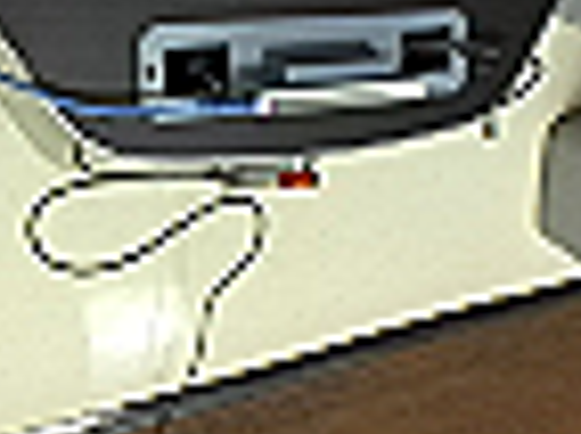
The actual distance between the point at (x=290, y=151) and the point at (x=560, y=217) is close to 29.0 inches.
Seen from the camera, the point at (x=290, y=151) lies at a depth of 17.8 inches.
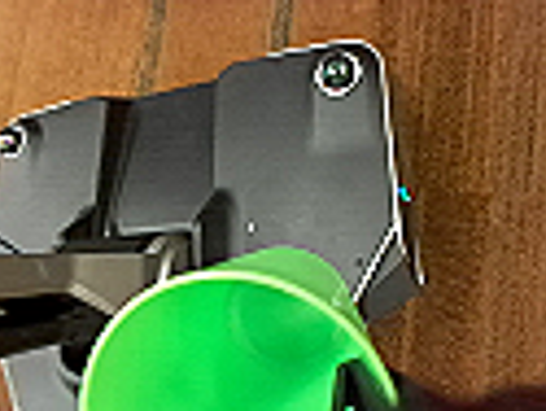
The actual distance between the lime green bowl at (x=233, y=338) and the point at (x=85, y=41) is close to 41.7 inches.
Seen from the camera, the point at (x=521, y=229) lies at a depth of 24.5 inches.
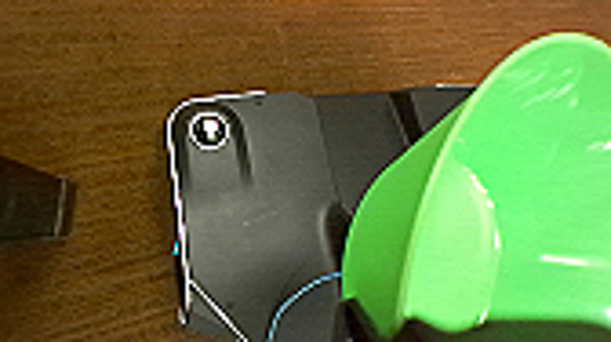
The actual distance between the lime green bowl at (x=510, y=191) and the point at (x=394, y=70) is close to 25.2 inches.
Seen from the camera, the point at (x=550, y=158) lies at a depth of 6.7 inches.
